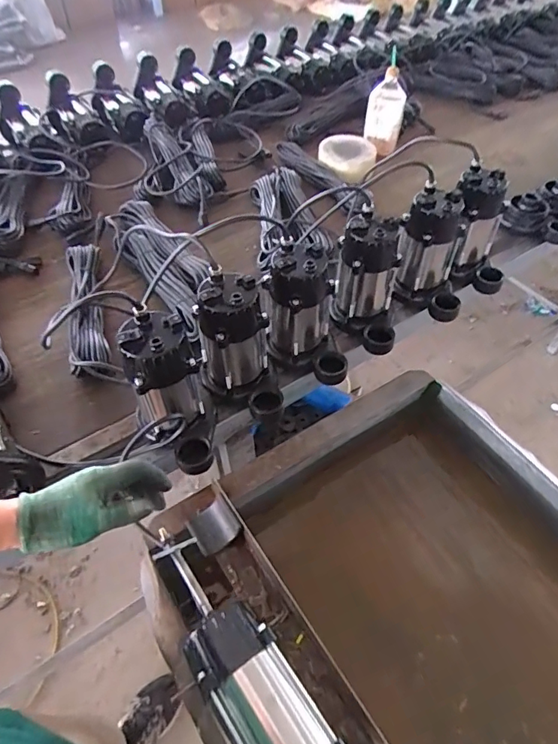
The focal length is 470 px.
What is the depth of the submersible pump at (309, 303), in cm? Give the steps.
Endpoints: (293, 240), (319, 381)
Real size ≈ 23.1 cm
Apparent size = √((319 - 293)² + (381 - 240)²) = 143 px
Depth = focal length × real size / apparent size = 470 × 23.1 / 143 = 75.9 cm
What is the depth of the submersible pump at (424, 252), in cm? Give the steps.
Endpoints: (434, 184), (420, 309)
Real size ≈ 23.5 cm
Apparent size = √((434 - 420)² + (309 - 184)²) = 126 px
Depth = focal length × real size / apparent size = 470 × 23.5 / 126 = 87.7 cm
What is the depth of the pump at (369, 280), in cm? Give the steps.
Endpoints: (372, 210), (362, 341)
Real size ≈ 22.8 cm
Apparent size = √((372 - 362)² + (341 - 210)²) = 131 px
Depth = focal length × real size / apparent size = 470 × 22.8 / 131 = 81.8 cm
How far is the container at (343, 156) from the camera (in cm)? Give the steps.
Endpoints: (317, 157), (376, 157)
Real size ≈ 15.3 cm
Apparent size = 376 - 317 = 59 px
Depth = focal length × real size / apparent size = 470 × 15.3 / 59 = 121.9 cm
